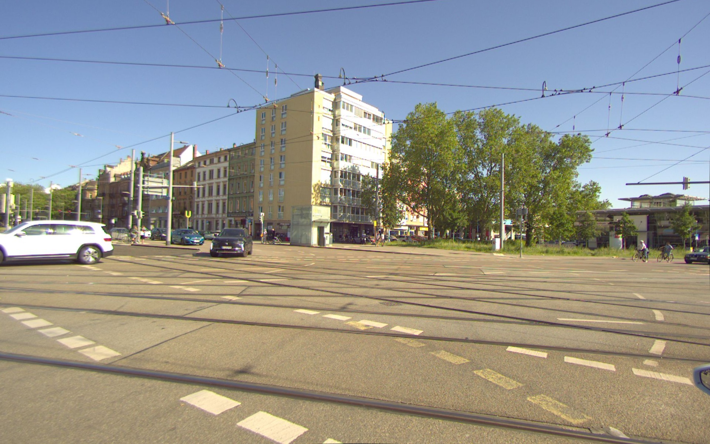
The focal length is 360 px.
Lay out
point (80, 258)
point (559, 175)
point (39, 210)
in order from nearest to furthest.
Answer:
point (80, 258) → point (559, 175) → point (39, 210)

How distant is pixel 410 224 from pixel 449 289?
66918 mm

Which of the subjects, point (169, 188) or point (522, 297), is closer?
point (522, 297)

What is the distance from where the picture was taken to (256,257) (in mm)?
18036

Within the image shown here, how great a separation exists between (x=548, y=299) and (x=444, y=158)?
131 ft

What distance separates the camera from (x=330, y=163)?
2329 inches

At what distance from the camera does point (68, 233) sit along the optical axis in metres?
13.9

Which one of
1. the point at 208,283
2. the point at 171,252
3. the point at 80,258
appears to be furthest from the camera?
the point at 171,252

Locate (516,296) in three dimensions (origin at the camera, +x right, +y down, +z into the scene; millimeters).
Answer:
(3792, 1638, 8692)

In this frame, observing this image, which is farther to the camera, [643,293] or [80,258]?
[80,258]

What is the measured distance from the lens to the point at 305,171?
5643cm

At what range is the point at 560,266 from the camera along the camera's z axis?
1787cm

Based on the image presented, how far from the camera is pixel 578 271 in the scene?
51.4ft

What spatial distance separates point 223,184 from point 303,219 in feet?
133

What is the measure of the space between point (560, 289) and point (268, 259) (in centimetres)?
1205

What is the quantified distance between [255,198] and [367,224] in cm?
2057

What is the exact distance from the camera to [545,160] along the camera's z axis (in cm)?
5544

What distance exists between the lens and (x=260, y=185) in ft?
210

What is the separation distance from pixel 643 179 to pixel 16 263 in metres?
38.5

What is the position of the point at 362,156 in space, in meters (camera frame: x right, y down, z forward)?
(0.88, -11.27, 62.90)

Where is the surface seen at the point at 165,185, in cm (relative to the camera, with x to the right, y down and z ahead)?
(-1943, -377, 3670)

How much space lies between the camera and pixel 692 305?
26.2 feet
